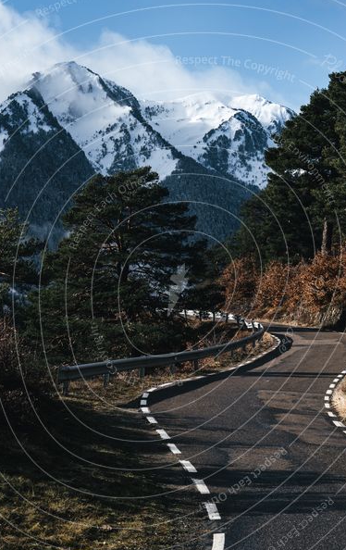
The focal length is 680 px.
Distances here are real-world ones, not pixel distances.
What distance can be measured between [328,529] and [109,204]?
2848 cm

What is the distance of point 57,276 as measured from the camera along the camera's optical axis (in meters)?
37.8

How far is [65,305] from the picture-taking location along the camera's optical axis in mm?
35594

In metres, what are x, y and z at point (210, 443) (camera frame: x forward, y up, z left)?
(14.41, -3.64, -0.81)

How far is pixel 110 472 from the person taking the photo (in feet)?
37.9

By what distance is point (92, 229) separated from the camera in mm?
36830

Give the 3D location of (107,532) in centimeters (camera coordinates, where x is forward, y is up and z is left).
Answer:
(899, -349, 88)

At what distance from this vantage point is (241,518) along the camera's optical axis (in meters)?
9.68

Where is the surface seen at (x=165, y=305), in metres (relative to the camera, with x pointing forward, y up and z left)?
(36.69, -1.63, 0.43)

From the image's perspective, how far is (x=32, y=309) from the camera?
129 ft

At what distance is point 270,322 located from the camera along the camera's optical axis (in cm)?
5629

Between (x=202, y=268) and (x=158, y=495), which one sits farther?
(x=202, y=268)

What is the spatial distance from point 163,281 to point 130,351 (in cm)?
459

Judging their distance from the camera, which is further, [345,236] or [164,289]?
[345,236]

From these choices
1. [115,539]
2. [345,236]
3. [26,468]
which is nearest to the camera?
[115,539]

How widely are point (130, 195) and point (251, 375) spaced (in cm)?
1414

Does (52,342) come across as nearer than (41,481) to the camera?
No

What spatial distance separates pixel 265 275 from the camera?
6913 centimetres

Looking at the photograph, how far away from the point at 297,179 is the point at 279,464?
4953 centimetres

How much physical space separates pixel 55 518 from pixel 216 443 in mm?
5841

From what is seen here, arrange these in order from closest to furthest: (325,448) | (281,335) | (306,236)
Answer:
(325,448) → (281,335) → (306,236)

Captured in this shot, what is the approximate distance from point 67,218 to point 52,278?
4.55 metres

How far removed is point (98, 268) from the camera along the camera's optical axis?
3667 cm
